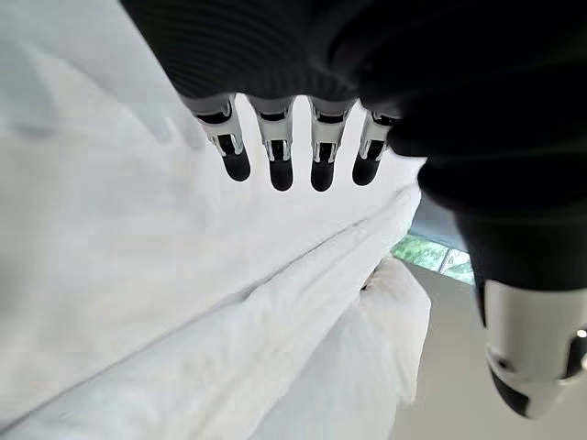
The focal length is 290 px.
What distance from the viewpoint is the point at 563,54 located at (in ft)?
0.133

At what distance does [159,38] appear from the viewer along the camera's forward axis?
0.214ft

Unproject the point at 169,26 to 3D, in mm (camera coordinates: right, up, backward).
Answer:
(-28, 45, -61)

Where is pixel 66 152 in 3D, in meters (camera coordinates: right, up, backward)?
(-0.113, 0.041, -0.140)

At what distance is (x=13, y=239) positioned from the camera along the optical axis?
13.7 centimetres

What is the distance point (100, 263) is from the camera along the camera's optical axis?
0.566 feet

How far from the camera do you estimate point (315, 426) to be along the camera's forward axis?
54.8 centimetres

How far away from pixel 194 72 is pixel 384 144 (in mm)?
100

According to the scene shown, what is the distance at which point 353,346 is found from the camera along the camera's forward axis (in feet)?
2.305

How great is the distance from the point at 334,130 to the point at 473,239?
3.41 inches

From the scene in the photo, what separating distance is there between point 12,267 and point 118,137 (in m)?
0.083

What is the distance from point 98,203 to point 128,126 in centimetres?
4.5

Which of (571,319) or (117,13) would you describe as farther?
(117,13)

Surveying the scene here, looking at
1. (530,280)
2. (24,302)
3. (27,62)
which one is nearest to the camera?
(530,280)

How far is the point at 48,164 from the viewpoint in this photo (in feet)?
0.446

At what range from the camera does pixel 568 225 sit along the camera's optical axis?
5.5 cm

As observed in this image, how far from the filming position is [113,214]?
0.167 m

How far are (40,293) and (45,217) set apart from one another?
4.4 cm

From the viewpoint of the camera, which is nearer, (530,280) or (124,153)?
(530,280)

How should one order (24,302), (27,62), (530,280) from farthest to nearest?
1. (24,302)
2. (27,62)
3. (530,280)

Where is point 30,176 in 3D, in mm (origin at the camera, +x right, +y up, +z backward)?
(-124, 28, -133)

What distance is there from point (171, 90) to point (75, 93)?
0.050 metres
